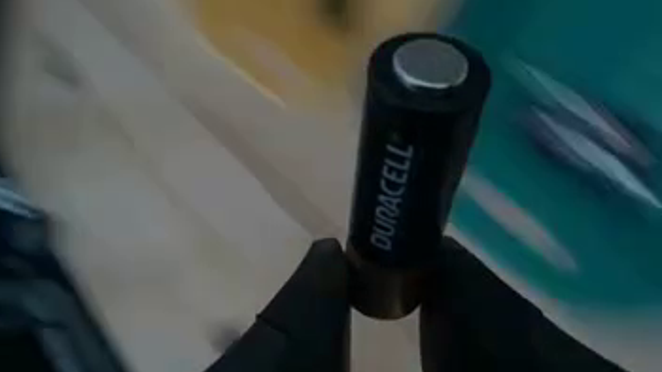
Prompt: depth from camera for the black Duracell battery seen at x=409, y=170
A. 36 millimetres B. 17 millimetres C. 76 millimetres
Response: C.

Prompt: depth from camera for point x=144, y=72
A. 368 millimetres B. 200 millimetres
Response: A.

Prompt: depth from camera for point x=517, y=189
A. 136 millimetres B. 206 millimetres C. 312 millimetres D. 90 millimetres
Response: B.

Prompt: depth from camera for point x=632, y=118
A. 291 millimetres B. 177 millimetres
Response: B.

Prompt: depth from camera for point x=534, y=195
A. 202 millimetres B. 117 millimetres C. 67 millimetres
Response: A.

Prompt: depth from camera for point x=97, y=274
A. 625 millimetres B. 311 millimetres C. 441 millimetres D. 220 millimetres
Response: C.

